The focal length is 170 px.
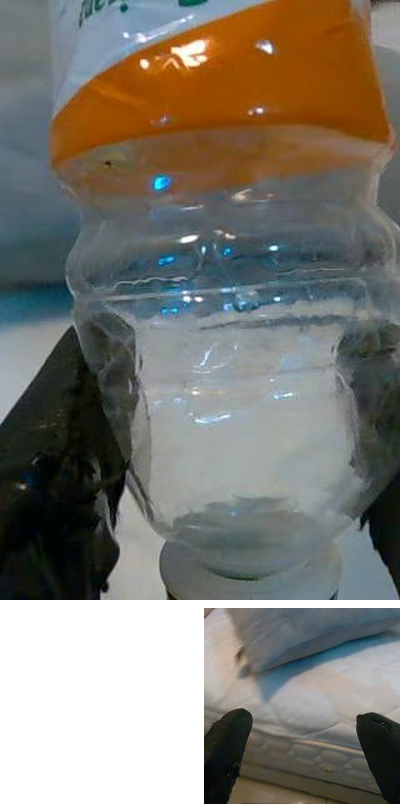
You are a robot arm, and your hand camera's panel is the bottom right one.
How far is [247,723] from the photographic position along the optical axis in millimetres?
93

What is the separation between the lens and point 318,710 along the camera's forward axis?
1.049 feet

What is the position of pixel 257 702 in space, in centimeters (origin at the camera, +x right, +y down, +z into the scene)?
(-9.2, -0.8, 33.8)

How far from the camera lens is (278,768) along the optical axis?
50.3cm

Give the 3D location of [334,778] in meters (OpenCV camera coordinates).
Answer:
(0.090, 0.203, 0.468)

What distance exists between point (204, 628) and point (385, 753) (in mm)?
600

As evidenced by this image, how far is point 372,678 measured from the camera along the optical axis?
0.340 meters

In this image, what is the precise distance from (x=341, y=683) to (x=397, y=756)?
278mm

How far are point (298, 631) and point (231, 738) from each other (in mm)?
246

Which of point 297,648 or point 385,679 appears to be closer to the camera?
point 297,648

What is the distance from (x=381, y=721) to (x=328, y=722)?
0.773 ft

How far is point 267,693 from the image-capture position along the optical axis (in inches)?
13.37

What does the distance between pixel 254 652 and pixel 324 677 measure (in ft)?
0.491

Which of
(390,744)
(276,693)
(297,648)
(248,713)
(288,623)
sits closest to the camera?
(390,744)

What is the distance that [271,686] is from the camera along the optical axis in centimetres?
34.3

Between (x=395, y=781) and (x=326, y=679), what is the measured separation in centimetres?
28.6

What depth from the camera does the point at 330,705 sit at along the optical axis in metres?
0.320

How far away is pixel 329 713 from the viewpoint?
0.318m

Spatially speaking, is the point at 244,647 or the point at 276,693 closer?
the point at 244,647

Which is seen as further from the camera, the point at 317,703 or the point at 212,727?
the point at 317,703

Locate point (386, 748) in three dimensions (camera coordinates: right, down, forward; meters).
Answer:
(0.037, 0.019, 0.075)

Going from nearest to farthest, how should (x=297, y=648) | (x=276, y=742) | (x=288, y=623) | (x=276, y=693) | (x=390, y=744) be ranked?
(x=390, y=744) < (x=288, y=623) < (x=297, y=648) < (x=276, y=693) < (x=276, y=742)

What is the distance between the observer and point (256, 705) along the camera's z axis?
0.338 meters
